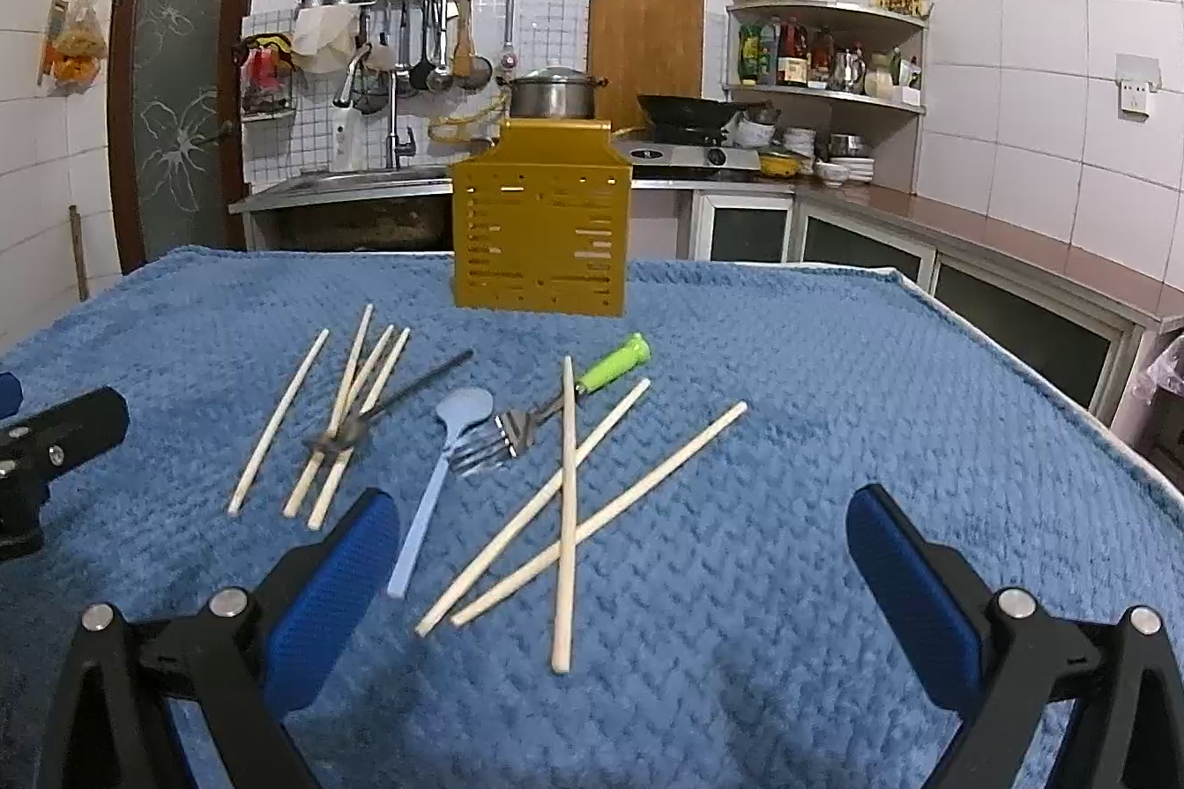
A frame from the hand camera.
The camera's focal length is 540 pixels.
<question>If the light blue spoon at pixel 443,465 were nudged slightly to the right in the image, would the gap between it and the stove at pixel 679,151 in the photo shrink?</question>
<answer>yes</answer>
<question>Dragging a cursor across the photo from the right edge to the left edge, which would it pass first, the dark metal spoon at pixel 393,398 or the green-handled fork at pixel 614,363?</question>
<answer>the green-handled fork</answer>
